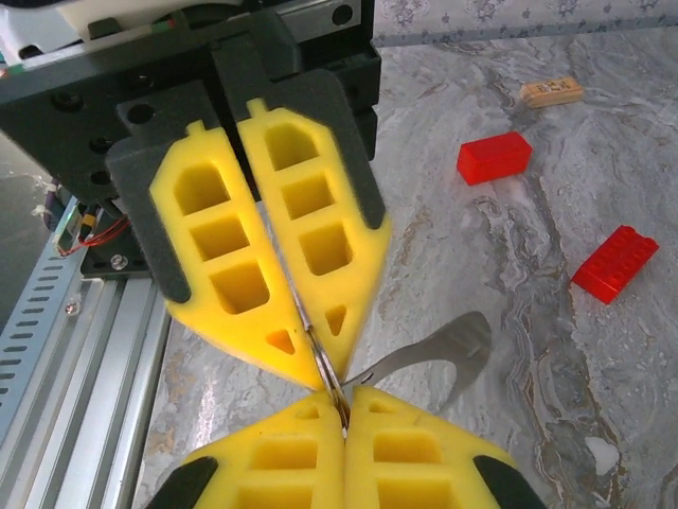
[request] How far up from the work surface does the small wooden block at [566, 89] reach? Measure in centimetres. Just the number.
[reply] 1.6
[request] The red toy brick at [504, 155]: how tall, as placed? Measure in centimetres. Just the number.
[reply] 3.1
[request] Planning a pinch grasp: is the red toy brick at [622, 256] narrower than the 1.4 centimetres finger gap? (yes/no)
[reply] No
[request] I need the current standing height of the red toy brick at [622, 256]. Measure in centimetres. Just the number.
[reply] 2.3
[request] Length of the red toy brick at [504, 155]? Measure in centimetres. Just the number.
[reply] 6.7
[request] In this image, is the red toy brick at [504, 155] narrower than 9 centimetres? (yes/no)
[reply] Yes
